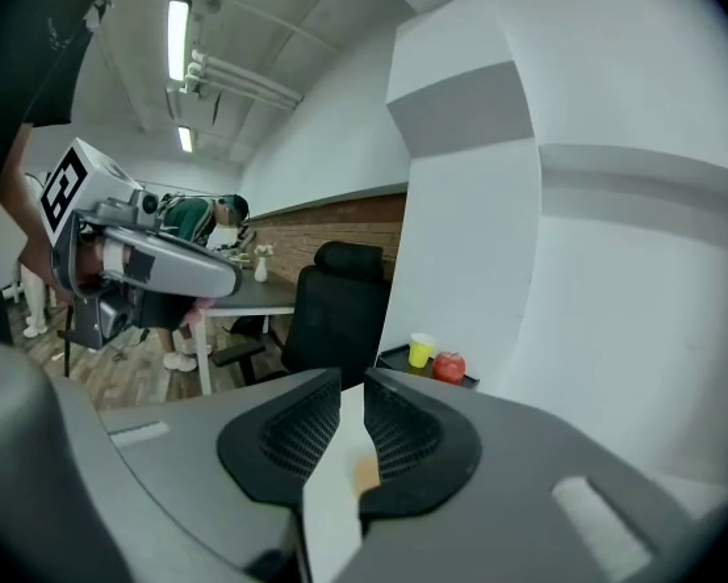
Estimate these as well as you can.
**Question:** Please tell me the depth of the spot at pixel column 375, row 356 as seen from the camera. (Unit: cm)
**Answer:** Approximately 82.3 centimetres.

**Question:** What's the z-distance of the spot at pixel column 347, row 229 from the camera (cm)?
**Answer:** About 119.7 centimetres from the camera.

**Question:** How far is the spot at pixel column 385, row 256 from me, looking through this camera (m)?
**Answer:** Around 0.968 metres.

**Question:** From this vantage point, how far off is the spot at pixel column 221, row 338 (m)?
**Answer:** Looks like 1.854 metres.

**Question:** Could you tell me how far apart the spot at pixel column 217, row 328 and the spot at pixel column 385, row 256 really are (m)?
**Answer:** That's roughly 2.203 metres.

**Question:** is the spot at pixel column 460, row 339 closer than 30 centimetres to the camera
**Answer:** no

